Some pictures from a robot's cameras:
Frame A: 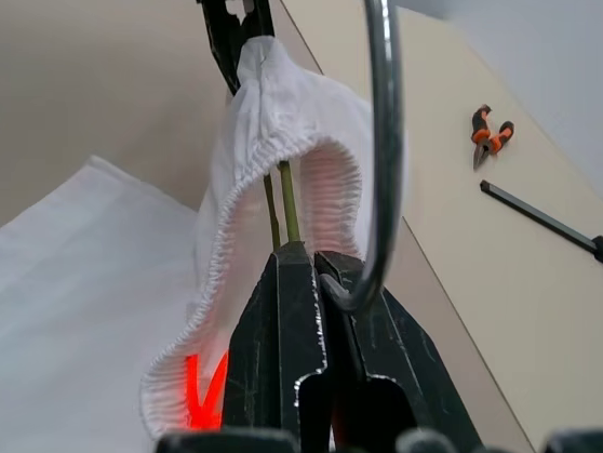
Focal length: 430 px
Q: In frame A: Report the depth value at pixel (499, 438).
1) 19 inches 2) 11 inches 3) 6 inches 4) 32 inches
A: 2
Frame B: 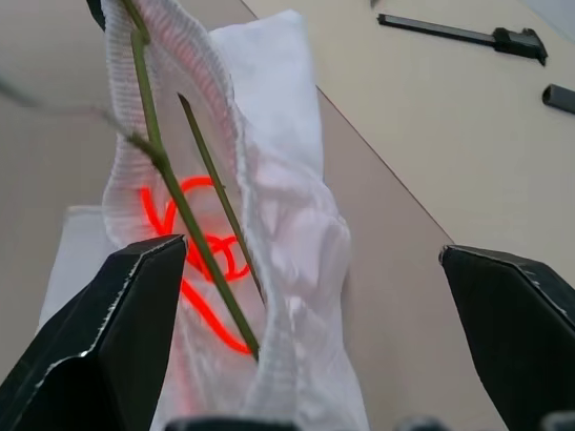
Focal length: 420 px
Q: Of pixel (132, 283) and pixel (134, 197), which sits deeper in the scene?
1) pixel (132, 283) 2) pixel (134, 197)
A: 2
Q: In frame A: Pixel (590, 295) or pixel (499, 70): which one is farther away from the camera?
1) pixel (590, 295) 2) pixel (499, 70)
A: 2
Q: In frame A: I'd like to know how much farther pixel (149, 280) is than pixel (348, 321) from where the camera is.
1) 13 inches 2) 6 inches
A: 2
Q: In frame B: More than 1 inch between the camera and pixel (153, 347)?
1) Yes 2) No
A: 1
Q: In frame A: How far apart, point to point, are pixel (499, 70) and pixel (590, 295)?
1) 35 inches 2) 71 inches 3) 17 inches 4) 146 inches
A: 3
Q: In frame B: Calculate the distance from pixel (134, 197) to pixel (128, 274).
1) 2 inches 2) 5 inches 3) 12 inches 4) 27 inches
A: 2
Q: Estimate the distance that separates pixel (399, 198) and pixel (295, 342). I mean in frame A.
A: 1 inch
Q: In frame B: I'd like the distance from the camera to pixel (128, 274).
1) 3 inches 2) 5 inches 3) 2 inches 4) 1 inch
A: 1
